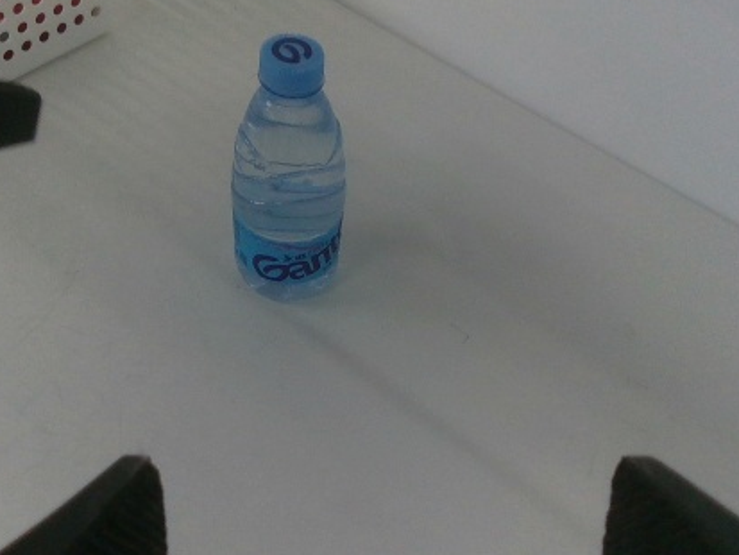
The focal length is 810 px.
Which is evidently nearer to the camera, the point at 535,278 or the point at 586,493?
the point at 586,493

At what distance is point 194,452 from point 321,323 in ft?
0.372

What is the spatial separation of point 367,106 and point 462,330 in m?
0.217

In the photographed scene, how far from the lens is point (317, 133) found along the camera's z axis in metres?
0.415

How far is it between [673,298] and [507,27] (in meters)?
0.241

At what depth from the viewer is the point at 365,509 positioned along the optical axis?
1.406ft

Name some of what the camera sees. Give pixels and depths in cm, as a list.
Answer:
- bottle [290,176]: 42.2 cm

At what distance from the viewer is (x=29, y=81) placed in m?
0.609

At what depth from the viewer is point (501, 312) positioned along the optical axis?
0.521m

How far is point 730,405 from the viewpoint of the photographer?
0.495m

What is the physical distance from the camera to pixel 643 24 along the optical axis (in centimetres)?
55.6

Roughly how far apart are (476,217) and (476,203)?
0.014 meters

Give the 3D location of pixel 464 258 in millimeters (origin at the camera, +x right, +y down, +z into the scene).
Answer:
(64, -13, 548)

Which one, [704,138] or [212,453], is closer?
[212,453]

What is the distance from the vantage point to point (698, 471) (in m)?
0.463

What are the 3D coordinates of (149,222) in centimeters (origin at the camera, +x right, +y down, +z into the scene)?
(-14.7, -3.6, 53.8)

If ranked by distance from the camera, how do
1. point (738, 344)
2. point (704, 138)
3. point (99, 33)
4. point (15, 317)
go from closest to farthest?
point (15, 317)
point (738, 344)
point (704, 138)
point (99, 33)

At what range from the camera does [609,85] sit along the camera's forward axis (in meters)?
0.601
